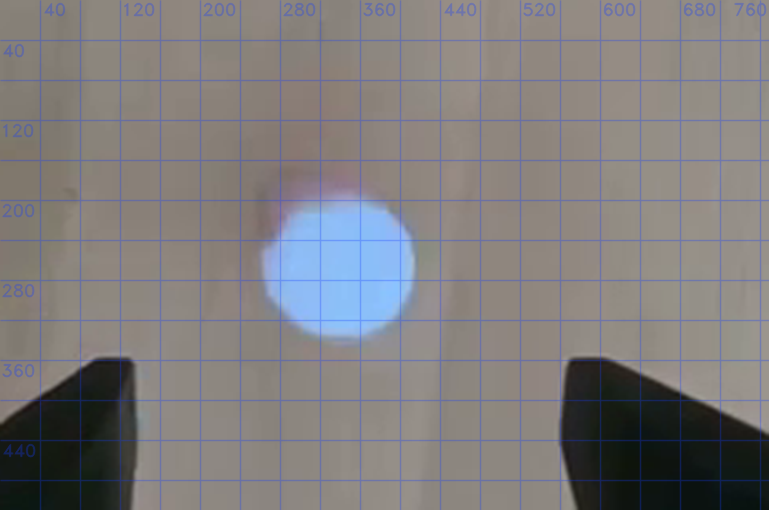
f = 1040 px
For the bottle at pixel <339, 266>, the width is 29 mm.
